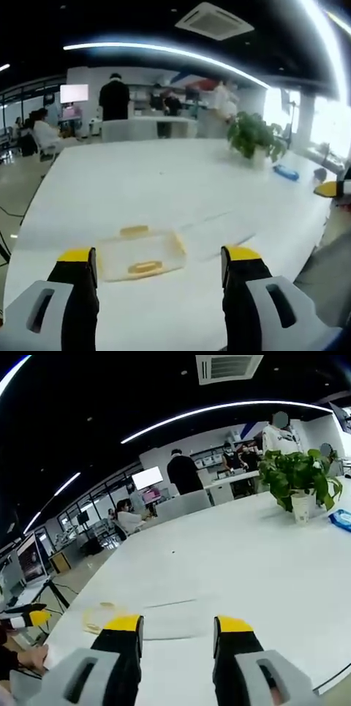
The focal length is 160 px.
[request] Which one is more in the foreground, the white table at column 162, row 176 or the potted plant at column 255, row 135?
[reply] The white table.
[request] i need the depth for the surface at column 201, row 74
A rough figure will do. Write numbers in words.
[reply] Four hundred fifty-eight centimetres.
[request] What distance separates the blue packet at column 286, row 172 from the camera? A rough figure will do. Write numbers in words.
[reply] Seventy-three centimetres.
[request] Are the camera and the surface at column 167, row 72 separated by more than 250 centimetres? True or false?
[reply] True.
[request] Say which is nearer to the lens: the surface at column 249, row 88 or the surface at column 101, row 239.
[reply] The surface at column 101, row 239.
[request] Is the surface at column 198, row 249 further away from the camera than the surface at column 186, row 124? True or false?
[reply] False.
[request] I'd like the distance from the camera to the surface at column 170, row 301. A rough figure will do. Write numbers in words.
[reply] Nineteen centimetres.
